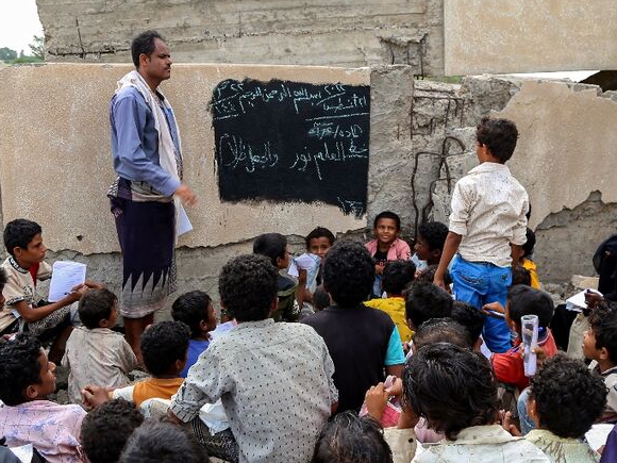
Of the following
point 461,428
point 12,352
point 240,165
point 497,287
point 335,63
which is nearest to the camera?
point 461,428

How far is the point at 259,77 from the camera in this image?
221 inches

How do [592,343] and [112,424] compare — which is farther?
[592,343]

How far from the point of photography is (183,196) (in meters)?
4.48

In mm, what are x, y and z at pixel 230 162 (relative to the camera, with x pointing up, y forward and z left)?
(495, 5634, 560)

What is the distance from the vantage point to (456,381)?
7.87 feet

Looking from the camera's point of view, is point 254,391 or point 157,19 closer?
point 254,391

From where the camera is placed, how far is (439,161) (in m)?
6.01

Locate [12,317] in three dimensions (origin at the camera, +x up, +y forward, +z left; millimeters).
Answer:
(-502, 4578, 1726)

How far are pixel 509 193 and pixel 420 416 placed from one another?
84.8 inches

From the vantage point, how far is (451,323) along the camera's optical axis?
330 centimetres

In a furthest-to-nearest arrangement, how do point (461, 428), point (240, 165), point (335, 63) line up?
point (335, 63), point (240, 165), point (461, 428)

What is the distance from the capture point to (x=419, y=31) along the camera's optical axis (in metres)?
8.17

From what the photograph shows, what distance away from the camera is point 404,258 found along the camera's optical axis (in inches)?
214

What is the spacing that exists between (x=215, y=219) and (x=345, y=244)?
233cm

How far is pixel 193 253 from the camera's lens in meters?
5.70

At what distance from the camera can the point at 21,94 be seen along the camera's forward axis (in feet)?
17.3

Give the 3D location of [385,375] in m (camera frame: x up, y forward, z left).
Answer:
(-0.65, 3.52, -0.35)

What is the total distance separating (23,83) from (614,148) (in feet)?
14.6

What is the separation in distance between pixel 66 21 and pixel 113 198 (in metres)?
4.33

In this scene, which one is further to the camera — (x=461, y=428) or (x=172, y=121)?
(x=172, y=121)

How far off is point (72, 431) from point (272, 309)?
883 mm

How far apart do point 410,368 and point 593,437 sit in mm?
817
